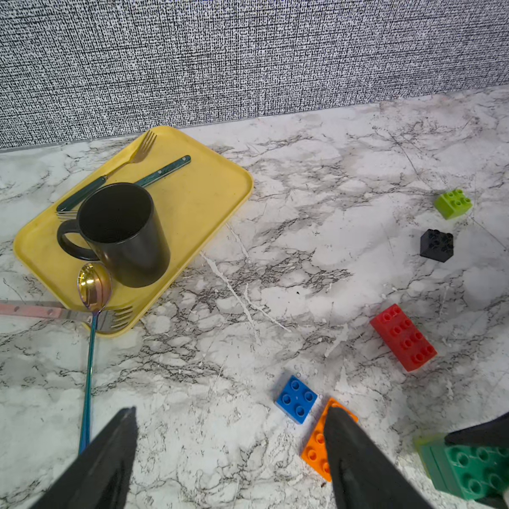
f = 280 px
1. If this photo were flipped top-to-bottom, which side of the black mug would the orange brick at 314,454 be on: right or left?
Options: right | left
right
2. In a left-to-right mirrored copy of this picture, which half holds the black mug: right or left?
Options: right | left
right
